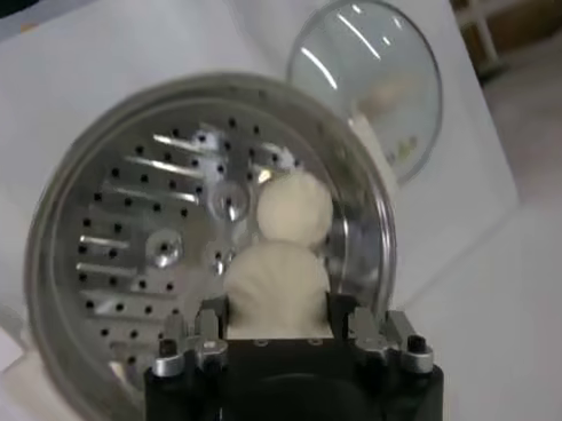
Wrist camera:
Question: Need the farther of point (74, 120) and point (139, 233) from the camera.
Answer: point (74, 120)

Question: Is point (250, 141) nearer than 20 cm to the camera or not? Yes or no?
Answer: no

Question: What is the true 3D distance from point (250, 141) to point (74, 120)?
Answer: roughly 22.5 cm

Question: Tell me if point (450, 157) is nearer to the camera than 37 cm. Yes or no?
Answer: no

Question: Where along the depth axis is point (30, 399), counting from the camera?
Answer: roughly 25.6 cm

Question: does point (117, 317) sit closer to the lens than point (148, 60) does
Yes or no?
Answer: yes

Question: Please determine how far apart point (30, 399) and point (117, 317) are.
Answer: roughly 8.5 cm

